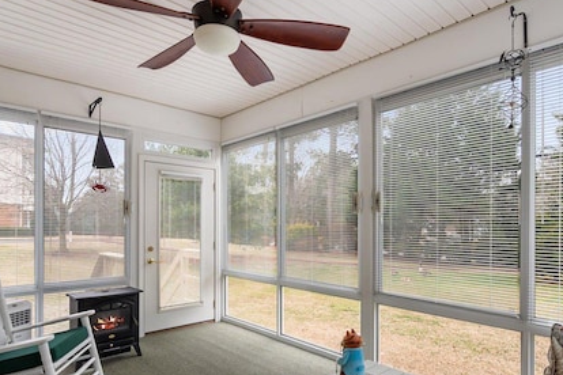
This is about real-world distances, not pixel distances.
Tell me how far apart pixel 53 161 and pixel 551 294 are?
15.1 ft

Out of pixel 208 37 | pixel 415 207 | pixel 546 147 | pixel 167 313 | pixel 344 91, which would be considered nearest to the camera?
pixel 208 37

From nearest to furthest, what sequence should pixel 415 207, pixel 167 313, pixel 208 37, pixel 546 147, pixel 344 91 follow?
1. pixel 208 37
2. pixel 546 147
3. pixel 415 207
4. pixel 344 91
5. pixel 167 313

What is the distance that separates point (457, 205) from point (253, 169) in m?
2.72

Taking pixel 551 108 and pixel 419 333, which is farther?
pixel 419 333

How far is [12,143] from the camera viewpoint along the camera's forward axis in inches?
149

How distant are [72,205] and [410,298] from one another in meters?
3.58

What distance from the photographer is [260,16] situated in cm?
287

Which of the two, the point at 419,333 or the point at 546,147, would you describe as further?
the point at 419,333

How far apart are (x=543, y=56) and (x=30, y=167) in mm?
4525

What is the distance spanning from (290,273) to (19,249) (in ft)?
9.23

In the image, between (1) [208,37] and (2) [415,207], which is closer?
(1) [208,37]

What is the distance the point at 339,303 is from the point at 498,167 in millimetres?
2012

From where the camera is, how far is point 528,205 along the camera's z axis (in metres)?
2.50

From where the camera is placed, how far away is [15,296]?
143 inches

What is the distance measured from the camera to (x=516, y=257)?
100 inches

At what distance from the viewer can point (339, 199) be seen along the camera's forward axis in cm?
380

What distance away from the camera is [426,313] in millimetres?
2954

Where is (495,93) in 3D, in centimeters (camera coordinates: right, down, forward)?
(155, -67, 278)

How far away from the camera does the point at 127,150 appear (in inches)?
179

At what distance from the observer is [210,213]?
5.20 m

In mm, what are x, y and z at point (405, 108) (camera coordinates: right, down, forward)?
(1080, -671, 3320)

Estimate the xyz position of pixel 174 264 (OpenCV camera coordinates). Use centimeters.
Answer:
(-140, 102, 480)
